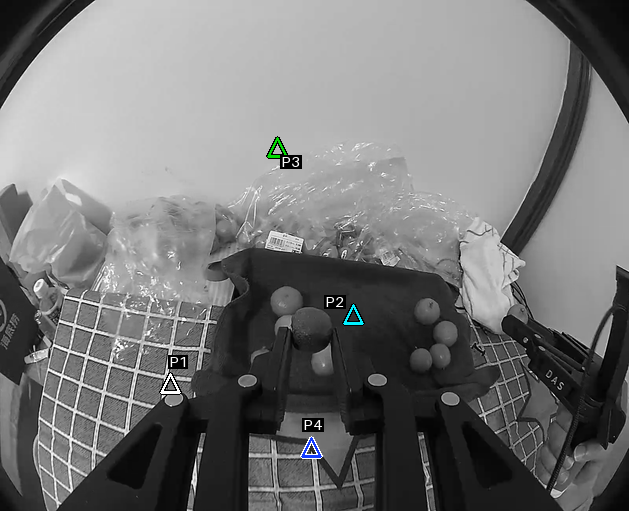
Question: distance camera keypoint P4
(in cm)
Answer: 20.8

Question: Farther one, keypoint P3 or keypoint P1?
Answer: keypoint P3

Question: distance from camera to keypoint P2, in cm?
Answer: 33.5

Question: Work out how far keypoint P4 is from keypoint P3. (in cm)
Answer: 43.5

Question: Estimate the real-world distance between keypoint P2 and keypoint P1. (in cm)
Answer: 25.6

